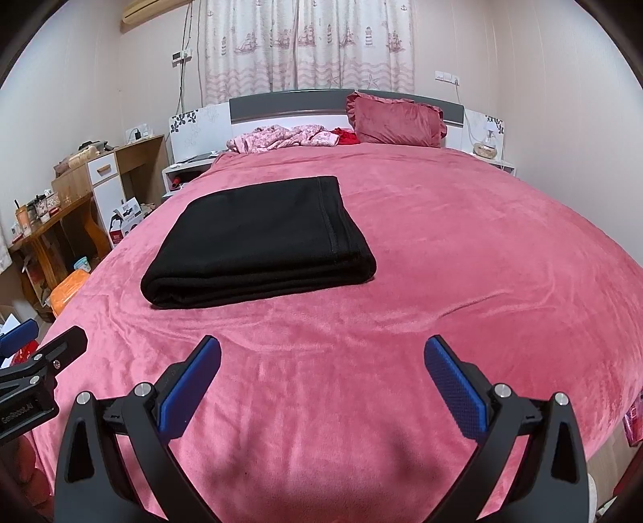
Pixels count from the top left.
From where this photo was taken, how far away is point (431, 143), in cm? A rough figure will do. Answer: Roughly 153 cm.
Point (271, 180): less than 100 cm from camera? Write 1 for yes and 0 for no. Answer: 1
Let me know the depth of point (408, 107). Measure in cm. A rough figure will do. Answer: That's 143 cm.
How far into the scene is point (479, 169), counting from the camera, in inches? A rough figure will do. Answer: It's about 38 in away.
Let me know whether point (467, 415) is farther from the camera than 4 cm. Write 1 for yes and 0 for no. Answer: 1
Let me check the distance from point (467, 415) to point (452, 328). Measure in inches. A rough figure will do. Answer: It's about 8 in.
